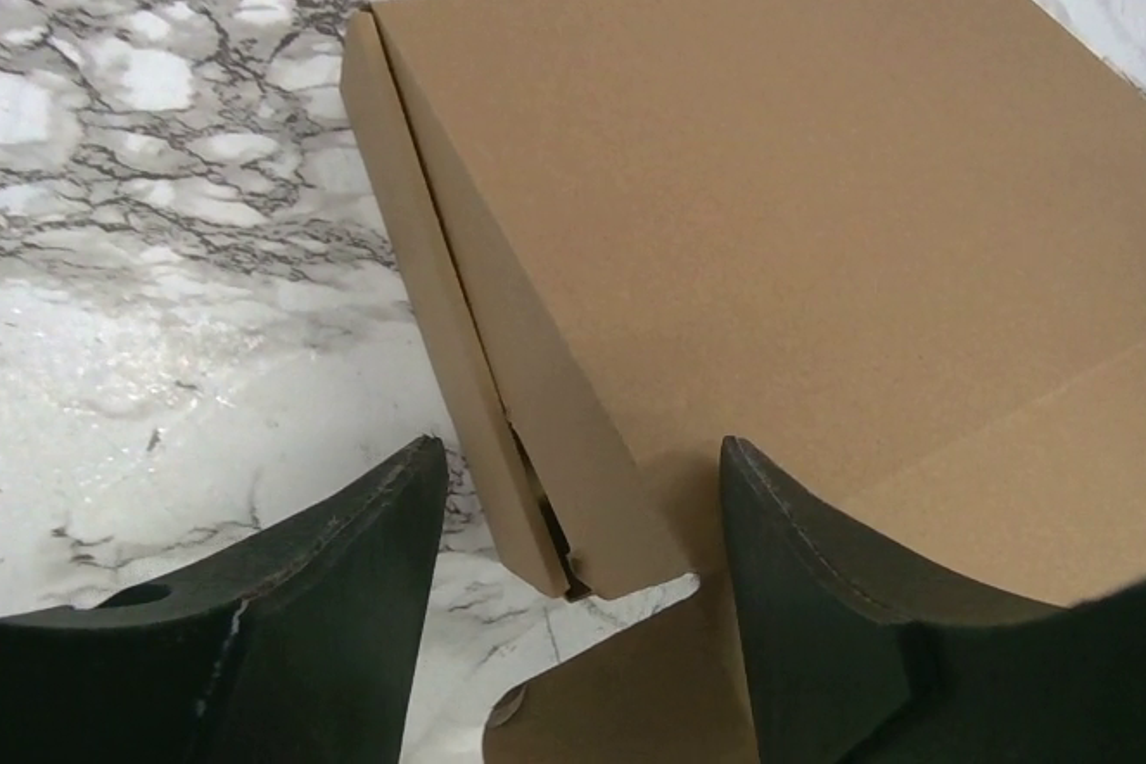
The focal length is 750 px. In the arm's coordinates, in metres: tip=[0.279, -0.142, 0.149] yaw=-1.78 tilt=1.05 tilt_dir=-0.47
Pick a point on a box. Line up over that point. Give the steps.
Box: pixel (795, 211)
Where the gripper would land: (497, 452)
Error right in the image ≈ 0.067 m
Error up in the image ≈ 0.063 m
Image right, in the arm's axes = (cos(yaw), sin(yaw)) = (cos(-1.78), sin(-1.78)) = (-0.208, -0.978)
Image up, in the arm's axes = (-sin(yaw), cos(yaw)) = (0.978, -0.208)
Move = error right × image right + error up × image up = 0.067 × (-0.208, -0.978) + 0.063 × (0.978, -0.208) = (0.048, -0.079) m
New position = tip + move = (0.279, -0.142) + (0.048, -0.079) = (0.327, -0.221) m
Distance to move = √(0.048² + (-0.079)²) = 0.092 m
Lined up already (within 0.02 m)? 0.092 ≥ 0.02, so no
